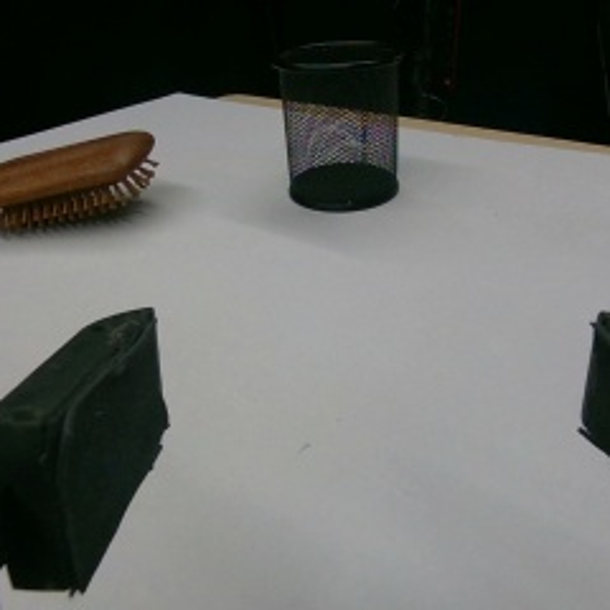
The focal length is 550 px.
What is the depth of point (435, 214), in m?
0.378
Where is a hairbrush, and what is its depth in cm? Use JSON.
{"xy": [72, 184], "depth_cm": 37.6}
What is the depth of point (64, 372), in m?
0.072
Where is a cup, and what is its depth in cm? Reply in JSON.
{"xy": [339, 74], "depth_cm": 33.7}
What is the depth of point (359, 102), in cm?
34.9
